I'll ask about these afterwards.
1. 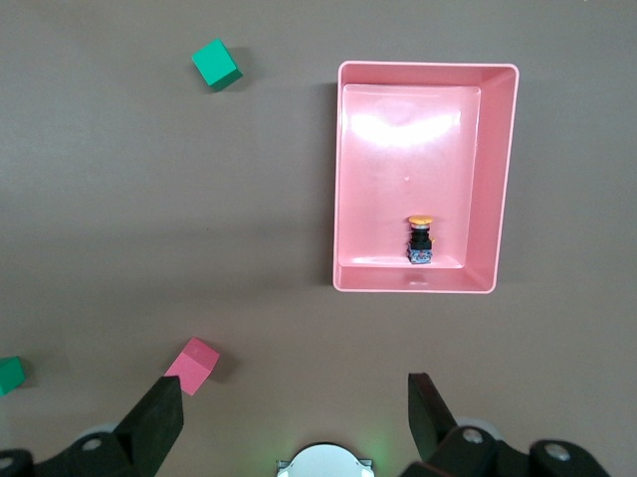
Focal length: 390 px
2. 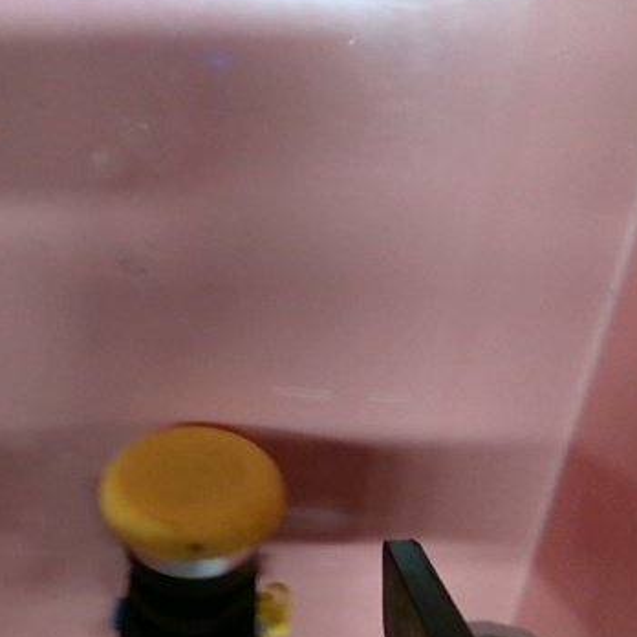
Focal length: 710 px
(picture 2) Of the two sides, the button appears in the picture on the left.
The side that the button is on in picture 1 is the right.
